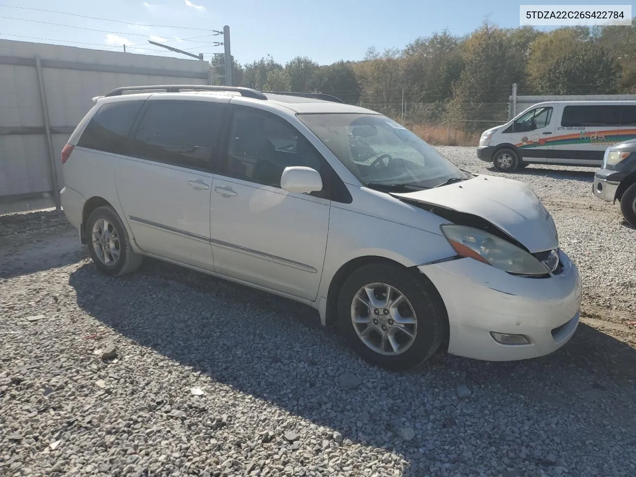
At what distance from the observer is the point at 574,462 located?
8.58ft

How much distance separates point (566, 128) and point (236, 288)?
11778mm

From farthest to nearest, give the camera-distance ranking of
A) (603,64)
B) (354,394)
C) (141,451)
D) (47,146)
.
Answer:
(603,64), (47,146), (354,394), (141,451)

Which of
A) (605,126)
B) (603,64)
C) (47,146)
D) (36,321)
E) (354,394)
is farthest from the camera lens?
(603,64)

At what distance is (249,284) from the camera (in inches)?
164

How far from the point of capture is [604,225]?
25.2 feet

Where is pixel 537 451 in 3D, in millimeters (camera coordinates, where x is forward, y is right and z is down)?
(2699, 1173, 1141)

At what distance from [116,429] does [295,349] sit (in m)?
1.38

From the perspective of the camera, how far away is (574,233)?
23.5 ft

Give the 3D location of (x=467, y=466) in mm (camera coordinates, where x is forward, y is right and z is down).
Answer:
(2584, 767, 1169)

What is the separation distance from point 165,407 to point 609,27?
46.9m

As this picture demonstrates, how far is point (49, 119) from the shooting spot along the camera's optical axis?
8.43 metres

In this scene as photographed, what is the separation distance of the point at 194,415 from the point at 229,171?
6.40ft

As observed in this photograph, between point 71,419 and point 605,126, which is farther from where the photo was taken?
point 605,126

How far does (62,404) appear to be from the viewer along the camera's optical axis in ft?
9.99

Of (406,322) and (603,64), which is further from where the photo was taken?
(603,64)

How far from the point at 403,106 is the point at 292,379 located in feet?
91.4

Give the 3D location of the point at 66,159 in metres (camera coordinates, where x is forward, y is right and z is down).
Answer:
(5.37, -2.68, -0.84)

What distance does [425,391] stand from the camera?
3268 mm

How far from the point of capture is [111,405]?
3.03 metres

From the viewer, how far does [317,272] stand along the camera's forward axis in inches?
145

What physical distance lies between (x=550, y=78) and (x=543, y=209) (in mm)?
31954

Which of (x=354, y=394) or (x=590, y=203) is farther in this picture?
(x=590, y=203)
